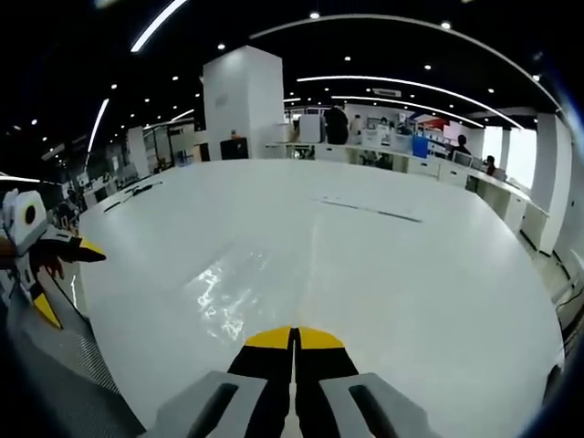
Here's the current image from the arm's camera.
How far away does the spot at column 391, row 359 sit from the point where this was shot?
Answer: That's 0.154m.
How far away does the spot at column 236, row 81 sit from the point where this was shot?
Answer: That's 1.949m.
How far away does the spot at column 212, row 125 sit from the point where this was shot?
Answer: That's 2.394m.
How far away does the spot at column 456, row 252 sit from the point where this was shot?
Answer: That's 0.298m.
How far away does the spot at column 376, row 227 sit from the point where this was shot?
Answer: That's 0.393m.
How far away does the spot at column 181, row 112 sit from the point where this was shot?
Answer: That's 4.279m.
